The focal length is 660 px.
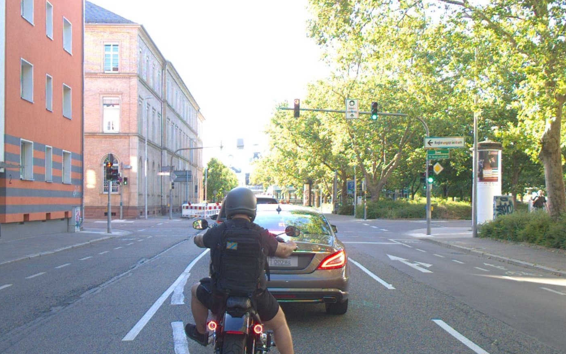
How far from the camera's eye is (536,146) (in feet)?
78.8

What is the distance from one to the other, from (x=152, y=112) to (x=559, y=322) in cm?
4920

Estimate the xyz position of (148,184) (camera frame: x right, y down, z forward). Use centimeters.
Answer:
(-1101, 61, 5351)

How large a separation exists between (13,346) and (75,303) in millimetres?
2955

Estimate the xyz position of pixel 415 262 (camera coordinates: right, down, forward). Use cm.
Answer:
(335, 206, 1662)

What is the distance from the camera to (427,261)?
17.6 m

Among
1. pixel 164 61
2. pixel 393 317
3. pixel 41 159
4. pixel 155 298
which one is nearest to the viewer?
pixel 393 317

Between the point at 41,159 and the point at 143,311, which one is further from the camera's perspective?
the point at 41,159

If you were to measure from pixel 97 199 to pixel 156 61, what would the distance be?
1483 centimetres

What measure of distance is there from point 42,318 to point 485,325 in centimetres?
575

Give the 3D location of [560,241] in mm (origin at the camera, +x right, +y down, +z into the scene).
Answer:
(8351, 1858, 19797)

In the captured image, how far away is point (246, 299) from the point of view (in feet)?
15.7

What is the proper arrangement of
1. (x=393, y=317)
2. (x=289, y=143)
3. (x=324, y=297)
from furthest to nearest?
1. (x=289, y=143)
2. (x=393, y=317)
3. (x=324, y=297)

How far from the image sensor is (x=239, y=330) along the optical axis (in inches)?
177

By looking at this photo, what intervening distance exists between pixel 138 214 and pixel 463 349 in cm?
4289

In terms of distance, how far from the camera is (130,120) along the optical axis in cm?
4806

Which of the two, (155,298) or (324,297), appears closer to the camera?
(324,297)

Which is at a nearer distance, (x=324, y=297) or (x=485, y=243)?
(x=324, y=297)

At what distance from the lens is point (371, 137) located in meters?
52.5

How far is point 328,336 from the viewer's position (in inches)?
296

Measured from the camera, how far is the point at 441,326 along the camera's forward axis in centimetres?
811

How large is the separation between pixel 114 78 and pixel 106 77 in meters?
0.59

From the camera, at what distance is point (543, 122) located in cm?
2217
